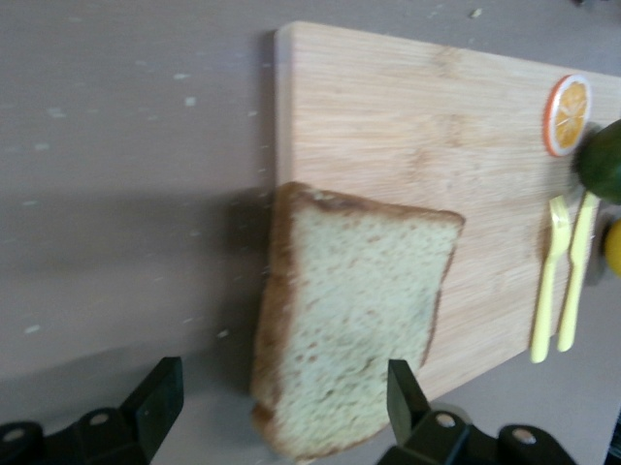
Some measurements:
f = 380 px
Query: left or right to line up w/ the wooden cutting board at <389, 118>?
Result: right
Query: Starting from the current fingertip position, how should the arm move in the gripper frame to reach the bread at <359, 265> in cm?
Result: 3.4 to the right, 4.1 up, 2.6 forward
Query: Tell me how much farther the gripper must advance to line up with the wooden cutting board at <389, 118>. Report lengths in cm. Just the number.
Result: 4.5
